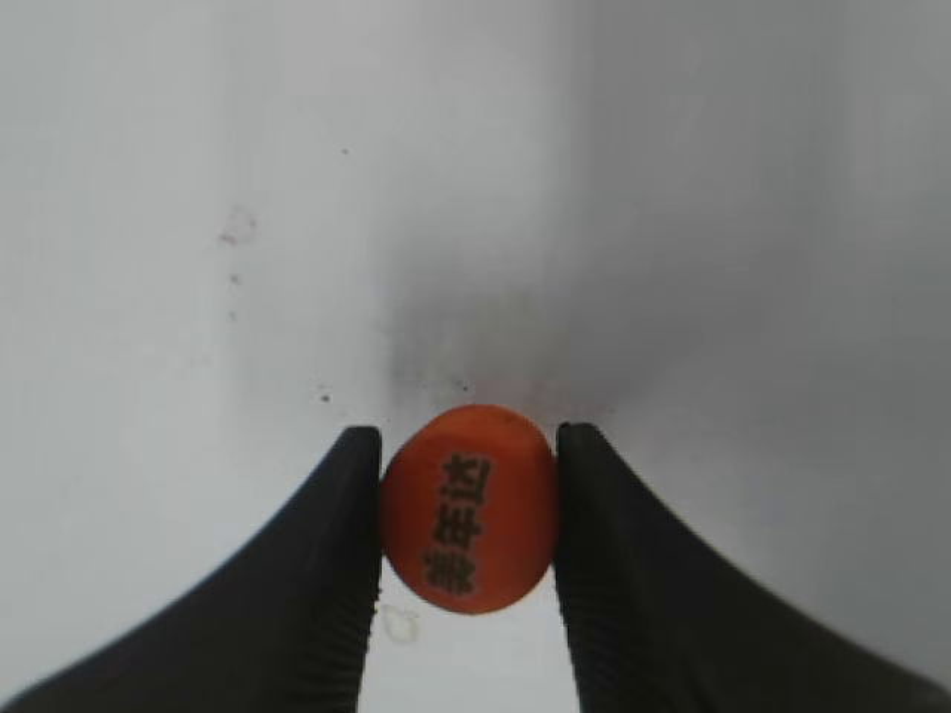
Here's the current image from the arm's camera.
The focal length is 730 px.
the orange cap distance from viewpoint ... 104 millimetres
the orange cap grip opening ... 26 millimetres
